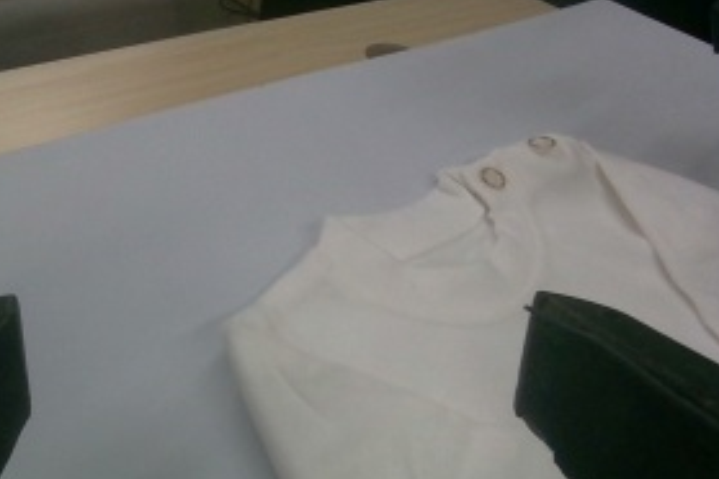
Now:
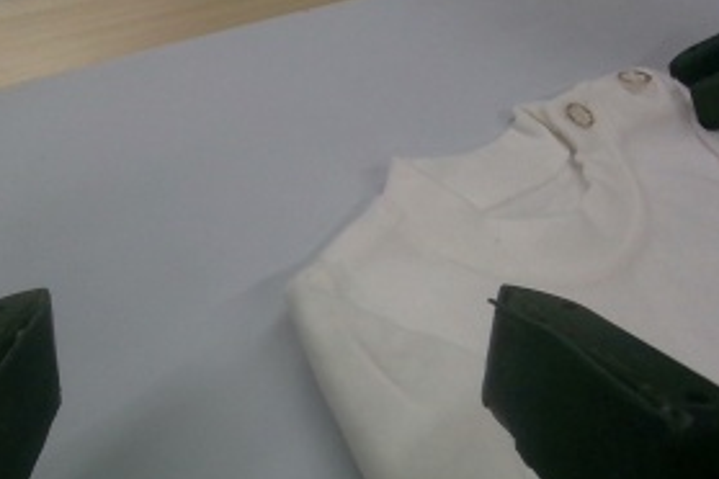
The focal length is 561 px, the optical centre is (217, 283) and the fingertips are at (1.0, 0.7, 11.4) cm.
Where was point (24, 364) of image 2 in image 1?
out of view
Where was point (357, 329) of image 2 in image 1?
[283, 361]
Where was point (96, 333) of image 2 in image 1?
[57, 368]
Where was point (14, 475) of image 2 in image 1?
out of view
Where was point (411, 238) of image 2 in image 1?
[337, 284]
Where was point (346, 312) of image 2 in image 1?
[274, 347]
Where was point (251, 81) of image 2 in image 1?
[210, 149]
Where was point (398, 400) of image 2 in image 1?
[314, 420]
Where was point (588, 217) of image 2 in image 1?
[494, 266]
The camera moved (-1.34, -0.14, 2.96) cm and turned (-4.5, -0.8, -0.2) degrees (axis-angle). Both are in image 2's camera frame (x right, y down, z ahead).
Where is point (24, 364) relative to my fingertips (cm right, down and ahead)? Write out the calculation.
Match in image 1: out of view, so can't triangulate
Depth ≈ 8.2 cm
Right of the camera = (x - centre x) × depth / focal length = (24 - 217) × 8.2 / 561 = -2.8 cm
Down from the camera = (y - centre y) × depth / focal length = (364 - 283) × 8.2 / 561 = 1.2 cm
Offset = (right, down, depth) - fingertips = (-2.8, 1.2, 8.2) - (1.0, 0.7, 11.4) = (-3.8, 0.5, -3.2) cm
Between the fingers? maybe
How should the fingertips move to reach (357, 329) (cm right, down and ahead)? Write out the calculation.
Match in image 1: (283, 361)
Lens distortion: small
With the camera's turn undone = (283, 361) rotated by (4.5, 0.8, 0.2) degrees = (290, 317)
Shift in x = 290 - 357 = -67 px
Pixels from centre = 290 - 217 = 73 px
Depth = (focal length × move right - pixels from centre × move ahead) / shift = (561 × (-1.34) - 73 × 2.96) / (-67) = (-751.74 - 216.08) / (-67) = -967.82 / (-67) = 14.4 cm
Right of the camera = (x - centre x) × depth / focal length = (357 - 217) × 14.4 / 561 = 3.6 cm
Down from the camera = (y - centre y) × depth / focal length = (329 - 283) × 14.4 / 561 = 1.2 cm
Offset = (right, down, depth) - fingertips = (3.6, 1.2, 14.4) - (1.0, 0.7, 11.4) = (2.6, 0.5, 3.0) cm
Between the fingers? no
